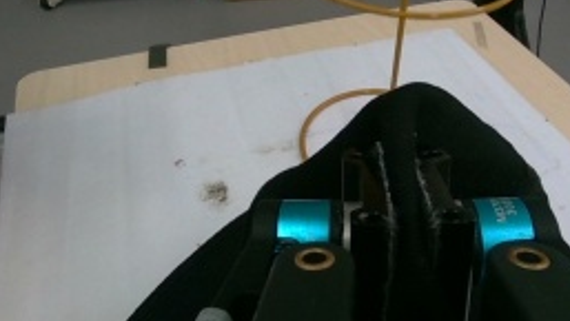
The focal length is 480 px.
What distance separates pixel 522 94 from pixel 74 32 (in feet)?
5.53

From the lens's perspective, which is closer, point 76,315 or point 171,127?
point 76,315

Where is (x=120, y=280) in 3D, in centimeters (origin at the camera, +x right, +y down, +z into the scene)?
(-11.7, 8.6, 36.2)

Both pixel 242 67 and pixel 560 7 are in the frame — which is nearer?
pixel 242 67

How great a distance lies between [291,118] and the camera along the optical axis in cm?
48.3

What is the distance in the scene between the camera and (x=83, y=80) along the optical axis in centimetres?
56.7

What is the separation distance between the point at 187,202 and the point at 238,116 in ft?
0.38

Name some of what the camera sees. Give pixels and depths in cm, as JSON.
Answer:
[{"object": "mat", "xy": [453, 71], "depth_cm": 53.4}]

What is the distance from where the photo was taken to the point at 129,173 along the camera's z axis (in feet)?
1.44

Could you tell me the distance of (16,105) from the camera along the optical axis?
53.7cm

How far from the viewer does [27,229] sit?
1.311 feet

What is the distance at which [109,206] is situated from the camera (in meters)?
0.41

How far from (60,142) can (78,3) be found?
5.573 feet

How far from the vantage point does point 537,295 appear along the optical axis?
2.31 inches

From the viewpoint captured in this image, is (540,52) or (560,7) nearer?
(540,52)

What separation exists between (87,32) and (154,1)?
0.966 ft

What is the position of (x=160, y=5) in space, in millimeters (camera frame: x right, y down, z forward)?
(-473, -601, 1932)

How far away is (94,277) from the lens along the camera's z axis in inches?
14.35
